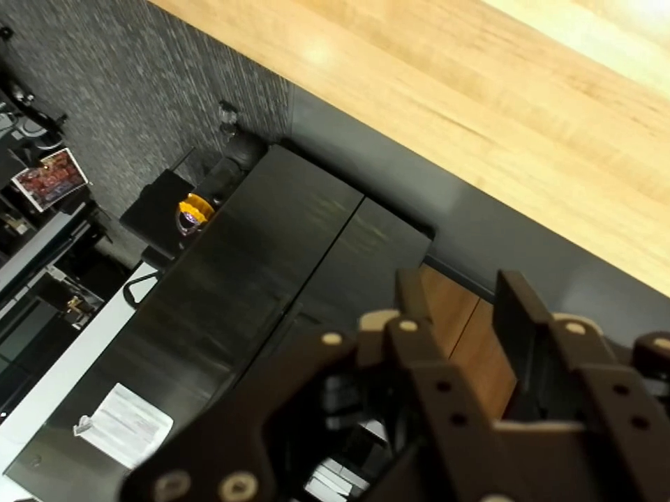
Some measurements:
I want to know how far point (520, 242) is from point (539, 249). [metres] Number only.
0.08
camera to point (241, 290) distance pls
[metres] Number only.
2.26
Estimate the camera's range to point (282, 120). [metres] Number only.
2.45
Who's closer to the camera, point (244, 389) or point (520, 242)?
point (244, 389)
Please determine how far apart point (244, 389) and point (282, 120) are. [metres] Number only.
2.44
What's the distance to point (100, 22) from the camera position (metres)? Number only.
2.74
